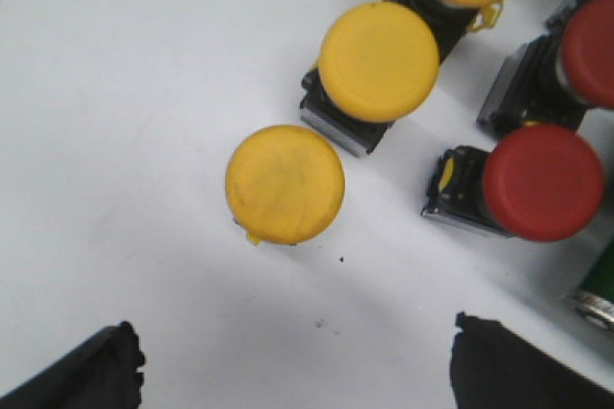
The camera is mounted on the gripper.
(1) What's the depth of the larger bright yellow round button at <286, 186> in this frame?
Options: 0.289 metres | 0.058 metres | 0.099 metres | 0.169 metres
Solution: 0.169 metres
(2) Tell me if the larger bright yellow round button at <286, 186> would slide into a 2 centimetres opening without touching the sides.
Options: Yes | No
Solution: No
